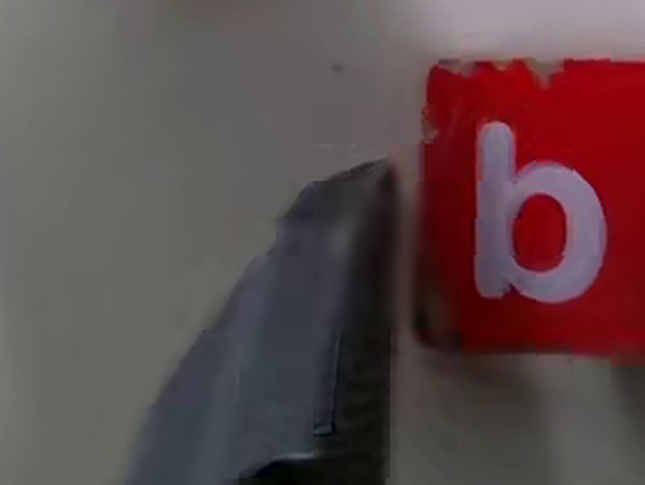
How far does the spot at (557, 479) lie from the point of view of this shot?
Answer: About 3.8 in
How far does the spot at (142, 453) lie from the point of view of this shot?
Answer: About 2.6 in
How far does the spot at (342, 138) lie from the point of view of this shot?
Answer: About 4.2 in
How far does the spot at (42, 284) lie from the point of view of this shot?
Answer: About 4.4 in
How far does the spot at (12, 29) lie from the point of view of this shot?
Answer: About 4.6 in
